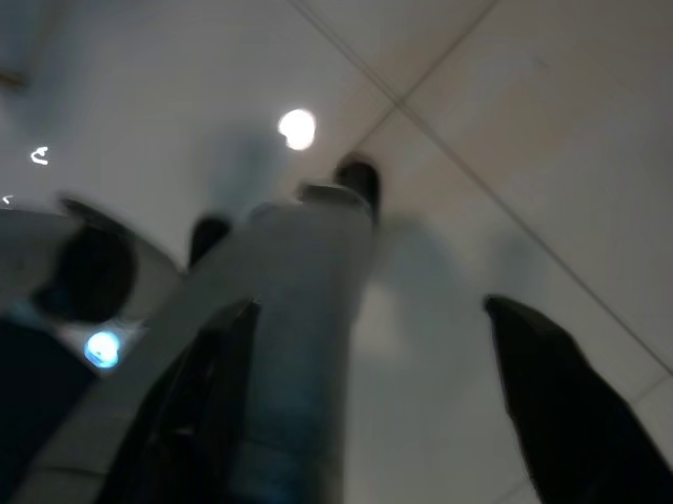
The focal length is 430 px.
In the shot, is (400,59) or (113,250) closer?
(113,250)

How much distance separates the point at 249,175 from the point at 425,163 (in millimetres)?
252

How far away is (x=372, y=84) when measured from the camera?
0.58 meters

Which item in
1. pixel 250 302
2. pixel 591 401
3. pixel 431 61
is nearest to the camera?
pixel 591 401

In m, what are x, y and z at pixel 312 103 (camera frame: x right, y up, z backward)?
(-0.034, 0.202, -0.598)

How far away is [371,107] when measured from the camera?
23.20 inches

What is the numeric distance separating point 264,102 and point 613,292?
558 mm

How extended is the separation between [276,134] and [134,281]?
322 mm

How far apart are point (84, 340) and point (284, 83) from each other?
0.53 m

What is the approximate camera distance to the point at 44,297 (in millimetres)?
319

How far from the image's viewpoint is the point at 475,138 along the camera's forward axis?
1.892 feet

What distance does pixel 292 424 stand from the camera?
0.11m

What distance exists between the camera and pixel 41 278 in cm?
30.2

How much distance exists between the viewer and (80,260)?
32.8cm

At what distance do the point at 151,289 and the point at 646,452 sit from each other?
0.38 metres

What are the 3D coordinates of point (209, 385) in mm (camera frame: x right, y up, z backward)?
(-24, -26, -80)

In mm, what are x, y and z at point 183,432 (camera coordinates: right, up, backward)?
(-26, -32, -73)

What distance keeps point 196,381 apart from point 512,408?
2.80 inches

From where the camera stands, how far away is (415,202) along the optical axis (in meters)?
0.60

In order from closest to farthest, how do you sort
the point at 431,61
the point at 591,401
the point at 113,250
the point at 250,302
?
1. the point at 591,401
2. the point at 250,302
3. the point at 113,250
4. the point at 431,61

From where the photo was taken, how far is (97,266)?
0.34 meters

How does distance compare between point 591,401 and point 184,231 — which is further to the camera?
point 184,231

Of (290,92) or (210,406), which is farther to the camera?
(290,92)
